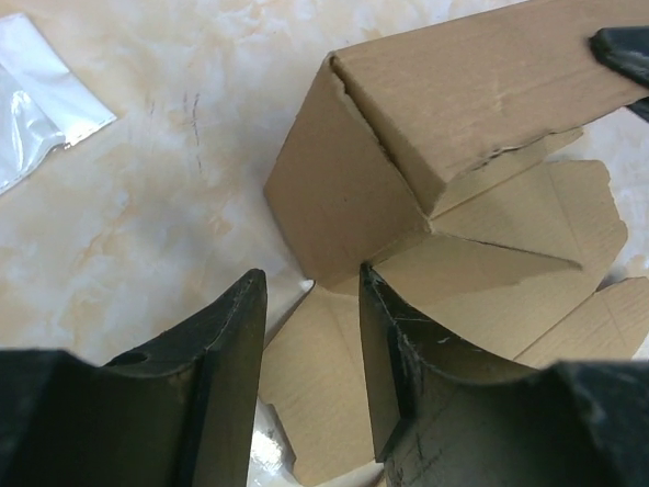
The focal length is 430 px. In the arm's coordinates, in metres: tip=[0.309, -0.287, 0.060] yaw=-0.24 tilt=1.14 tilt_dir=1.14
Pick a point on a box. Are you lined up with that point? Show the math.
Box: at (410, 171)
Going straight down, the gripper lands at: (273, 289)
Gap right in the image ~ 0.002 m
Gap up in the image ~ 0.021 m
Image right, in the arm's axes = (cos(yaw), sin(yaw)) = (cos(-0.24), sin(-0.24)) = (0.971, -0.238)
Image up, in the arm's axes = (-sin(yaw), cos(yaw)) = (0.238, 0.971)
Move = gap right * image right + gap up * image up = 0.002 * (0.971, -0.238) + 0.021 * (0.238, 0.971) = (0.007, 0.020) m
New position = tip + move = (0.309, -0.287) + (0.007, 0.020) = (0.316, -0.267) m
Distance to move = sqrt(0.007**2 + 0.020**2) = 0.021 m
Lined up (within 0.02 m)? 0.021 >= 0.02, so no
